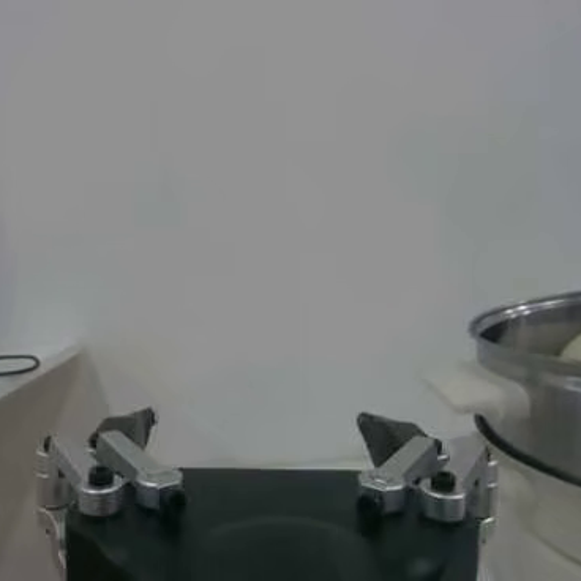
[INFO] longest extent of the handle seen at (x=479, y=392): 70 millimeters
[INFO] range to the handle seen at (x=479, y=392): 343 millimeters
